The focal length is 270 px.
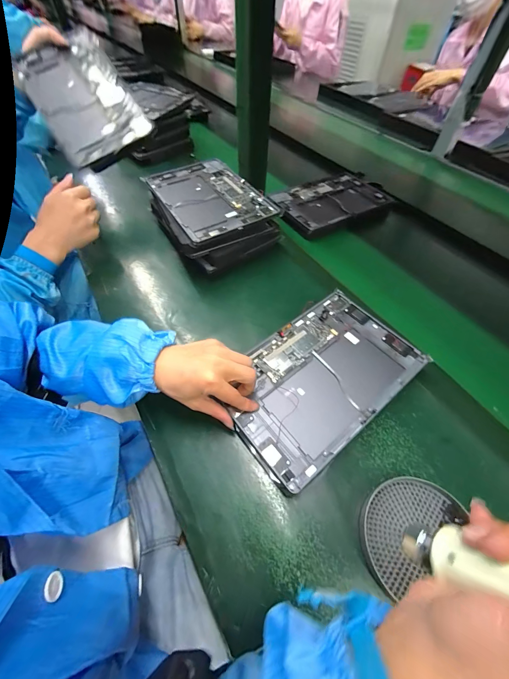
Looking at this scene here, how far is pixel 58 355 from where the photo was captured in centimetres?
32.8

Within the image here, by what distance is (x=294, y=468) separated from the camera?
29.7 cm

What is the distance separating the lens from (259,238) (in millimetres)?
496

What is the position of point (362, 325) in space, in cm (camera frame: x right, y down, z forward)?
(16.0, -2.0, 40.4)

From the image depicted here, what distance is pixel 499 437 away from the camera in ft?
1.098

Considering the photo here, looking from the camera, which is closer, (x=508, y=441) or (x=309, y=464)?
(x=309, y=464)

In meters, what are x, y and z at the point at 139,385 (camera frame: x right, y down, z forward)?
(-0.128, 0.051, 0.303)

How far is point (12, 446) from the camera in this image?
25.0cm

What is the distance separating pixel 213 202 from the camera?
0.508 metres

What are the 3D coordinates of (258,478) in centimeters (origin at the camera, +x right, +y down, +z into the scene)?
(0.5, 16.1, 31.4)

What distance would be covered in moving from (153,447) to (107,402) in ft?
0.272

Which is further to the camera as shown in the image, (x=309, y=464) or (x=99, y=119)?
(x=99, y=119)

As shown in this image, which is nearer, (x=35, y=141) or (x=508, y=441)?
(x=508, y=441)

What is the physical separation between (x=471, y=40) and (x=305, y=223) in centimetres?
128.7

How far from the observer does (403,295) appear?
0.477m

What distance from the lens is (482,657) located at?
0.377ft

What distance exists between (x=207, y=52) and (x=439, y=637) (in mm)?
2291

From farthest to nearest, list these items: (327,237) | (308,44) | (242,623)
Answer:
(308,44)
(327,237)
(242,623)

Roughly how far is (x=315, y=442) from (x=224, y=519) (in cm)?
12.8

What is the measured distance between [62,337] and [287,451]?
313 mm

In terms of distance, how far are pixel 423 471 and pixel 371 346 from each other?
164mm

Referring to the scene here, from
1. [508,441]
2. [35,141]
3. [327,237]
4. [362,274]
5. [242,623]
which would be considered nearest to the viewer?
[242,623]

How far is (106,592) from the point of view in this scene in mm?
268
